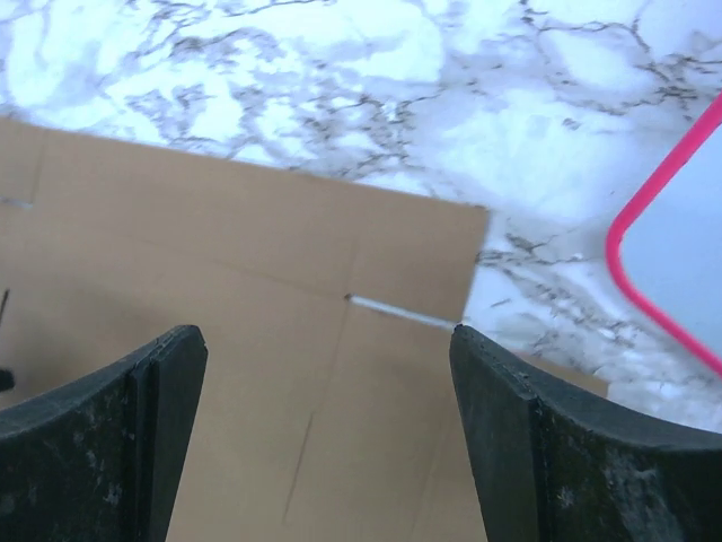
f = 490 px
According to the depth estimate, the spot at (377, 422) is 10 inches from the camera.
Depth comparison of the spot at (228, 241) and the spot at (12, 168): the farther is the spot at (12, 168).
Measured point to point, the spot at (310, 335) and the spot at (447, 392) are 3 inches apart.
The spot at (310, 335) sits 10 inches from the camera.
